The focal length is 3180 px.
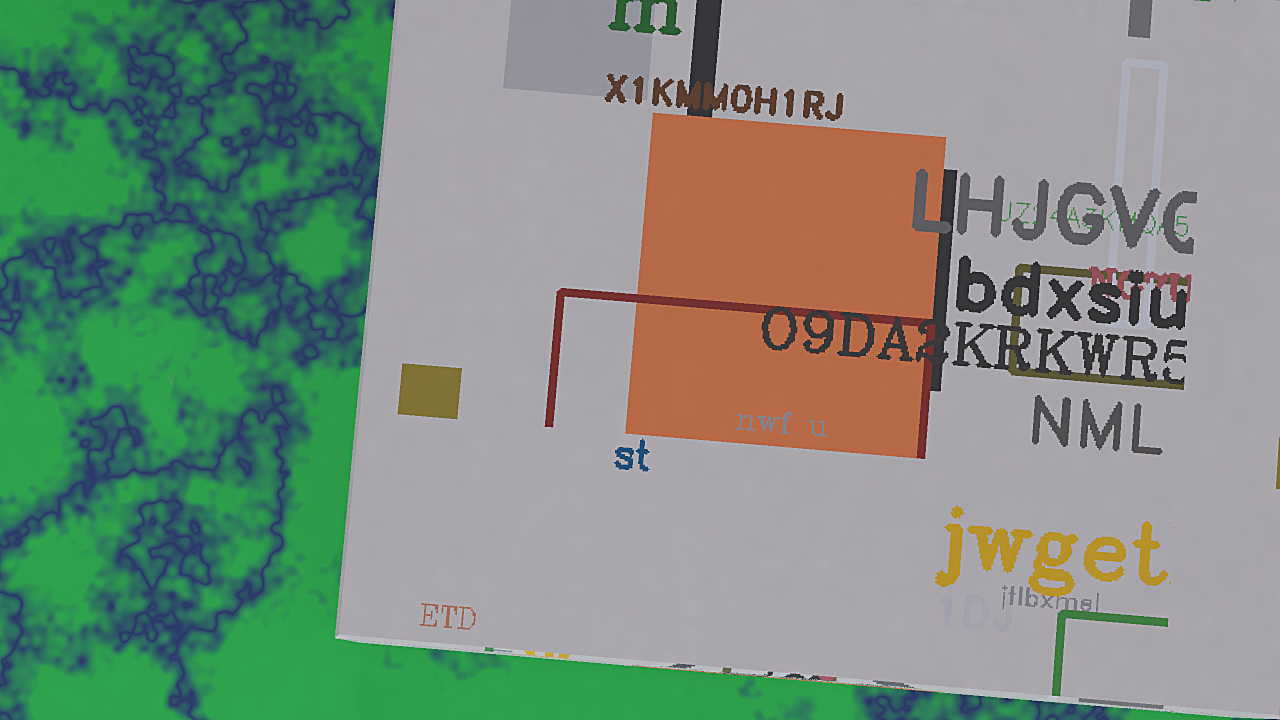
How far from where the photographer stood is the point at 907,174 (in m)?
0.656

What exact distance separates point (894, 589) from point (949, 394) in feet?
0.136

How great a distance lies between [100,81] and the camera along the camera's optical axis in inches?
28.26

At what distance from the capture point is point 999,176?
0.656m

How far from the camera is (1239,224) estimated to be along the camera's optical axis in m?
0.655

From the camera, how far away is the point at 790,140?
657 millimetres

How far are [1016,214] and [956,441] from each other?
0.160ft

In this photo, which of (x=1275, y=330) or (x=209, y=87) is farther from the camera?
(x=209, y=87)

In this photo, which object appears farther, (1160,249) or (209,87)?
(209,87)

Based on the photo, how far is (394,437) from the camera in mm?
651

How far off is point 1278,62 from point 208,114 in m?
0.237

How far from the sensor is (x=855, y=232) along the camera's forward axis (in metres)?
0.655

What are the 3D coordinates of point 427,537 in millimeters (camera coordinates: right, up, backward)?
(-43, -36, -649)

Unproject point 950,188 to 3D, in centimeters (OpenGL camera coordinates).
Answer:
(6.4, 3.5, -65.6)

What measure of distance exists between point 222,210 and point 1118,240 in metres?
0.202

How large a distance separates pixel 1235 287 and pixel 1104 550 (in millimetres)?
61

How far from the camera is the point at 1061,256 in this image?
65.5cm

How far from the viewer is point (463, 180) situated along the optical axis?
657mm

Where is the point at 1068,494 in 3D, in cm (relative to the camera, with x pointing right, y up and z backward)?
(8.8, -2.7, -64.9)
